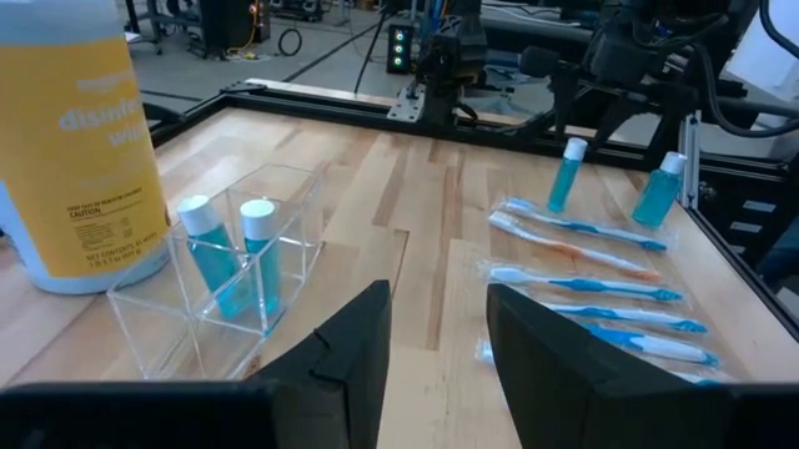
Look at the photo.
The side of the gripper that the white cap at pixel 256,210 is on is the left.
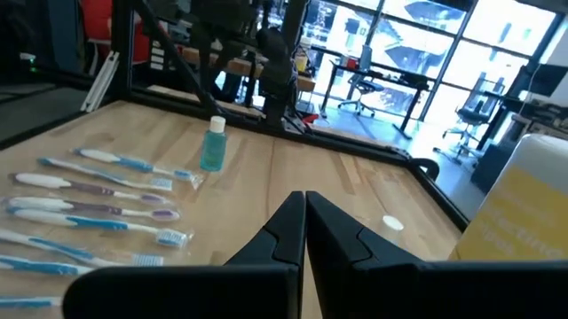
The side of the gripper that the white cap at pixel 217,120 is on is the left.
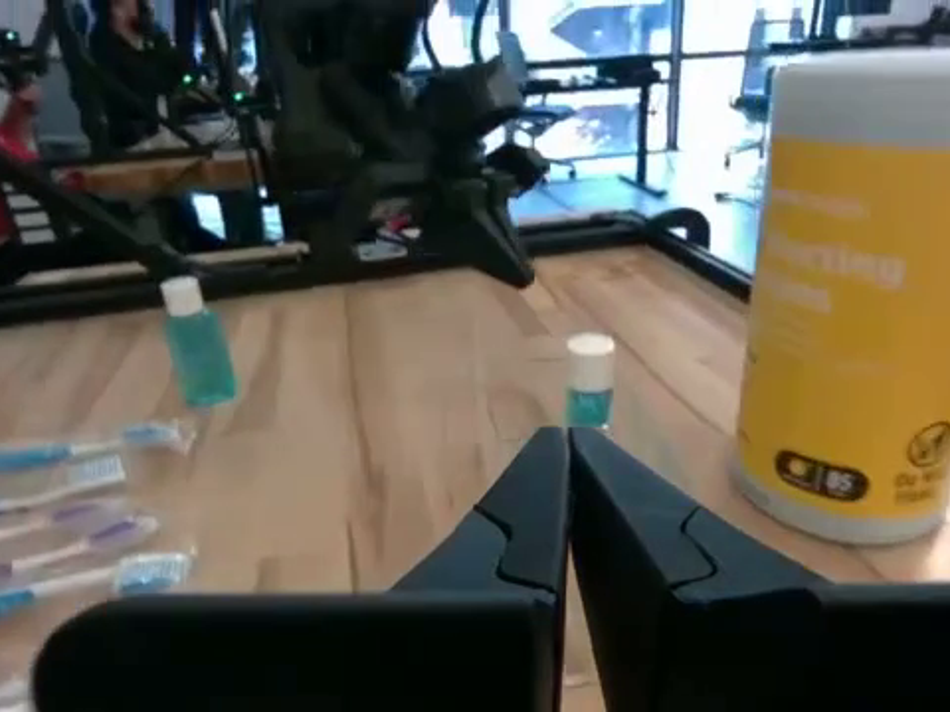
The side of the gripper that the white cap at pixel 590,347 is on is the right.
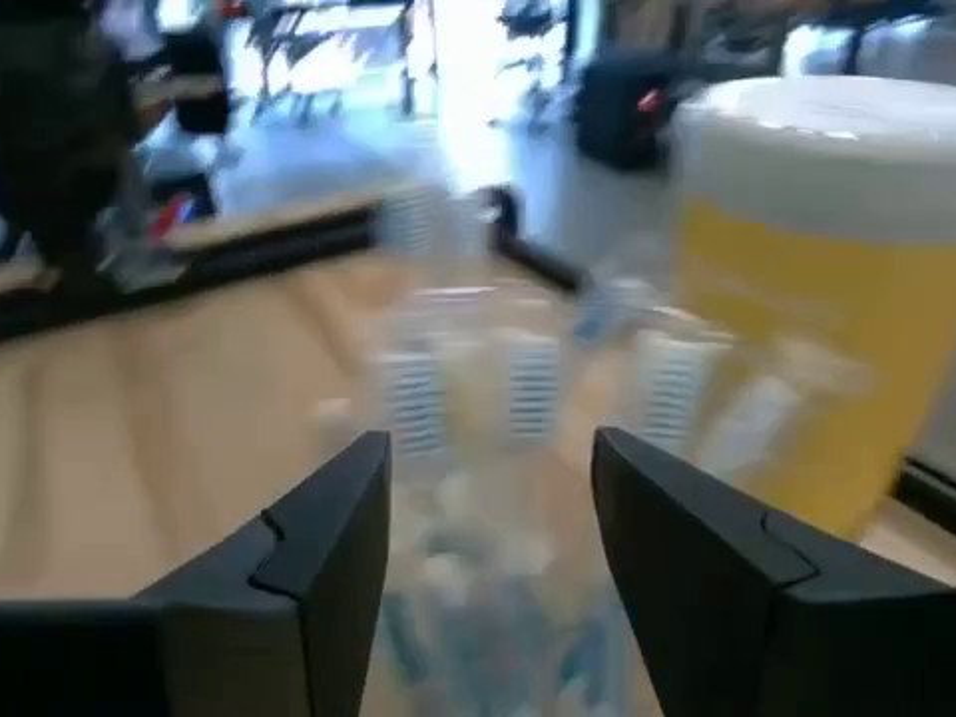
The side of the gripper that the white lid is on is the right.
